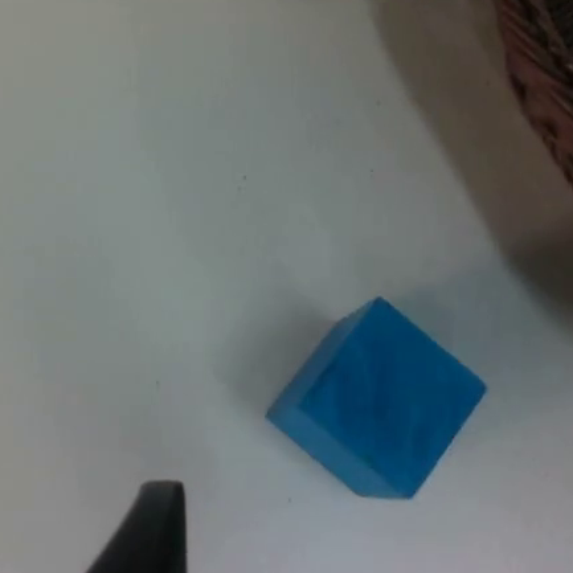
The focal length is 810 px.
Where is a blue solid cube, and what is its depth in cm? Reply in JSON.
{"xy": [380, 397], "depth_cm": 27.7}
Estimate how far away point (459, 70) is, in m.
0.370
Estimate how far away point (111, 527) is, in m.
0.301
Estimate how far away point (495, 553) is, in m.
0.320
